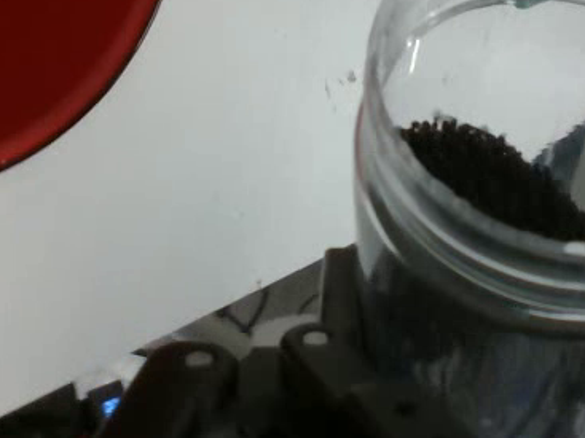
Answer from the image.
Seen from the camera, the surface at (335, 168) lies at a depth of 0.513 meters.
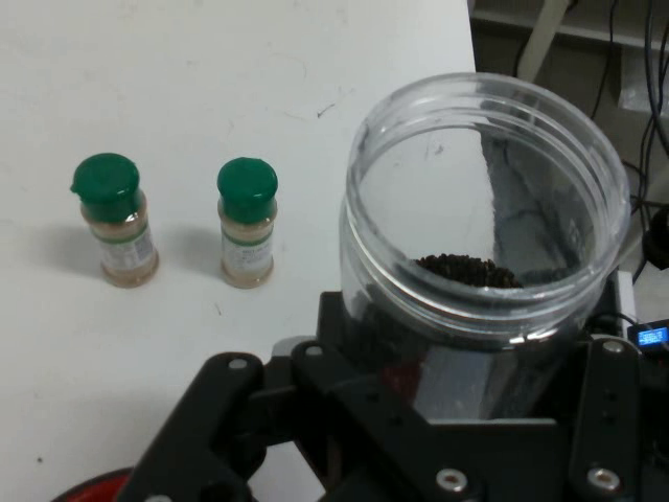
Seen from the camera, the surface at (156, 468) lies at a depth of 0.104 meters.
